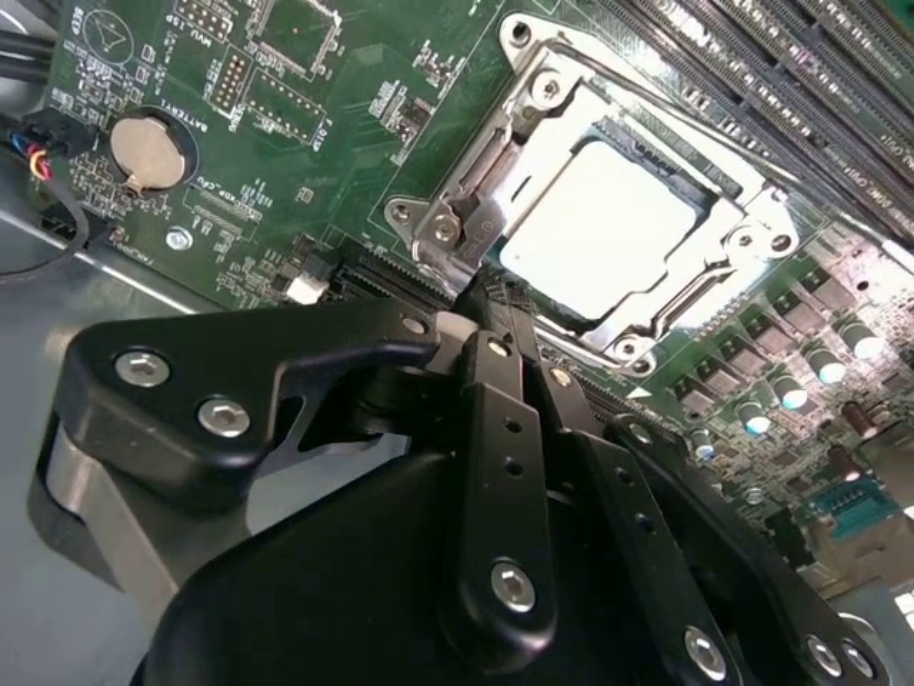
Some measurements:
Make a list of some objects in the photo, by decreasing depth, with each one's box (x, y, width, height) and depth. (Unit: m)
cylindrical capacitor: [827, 446, 34, 37]; 0.202 m
cylindrical capacitor: [691, 429, 24, 31]; 0.199 m
black memory slot: [578, 376, 93, 61]; 0.196 m
cylindrical capacitor: [841, 402, 37, 37]; 0.191 m
cylindrical capacitor: [737, 402, 34, 34]; 0.191 m
cylindrical capacitor: [773, 376, 35, 34]; 0.183 m
cylindrical capacitor: [805, 349, 42, 35]; 0.176 m
black memory slot: [331, 243, 120, 71]; 0.171 m
cylindrical capacitor: [840, 322, 44, 38]; 0.169 m
green motherboard: [49, 0, 865, 520]; 0.150 m
black cable: [0, 114, 90, 173]; 0.147 m
black memory slot: [600, 0, 311, 234]; 0.145 m
black memory slot: [713, 0, 201, 182]; 0.138 m

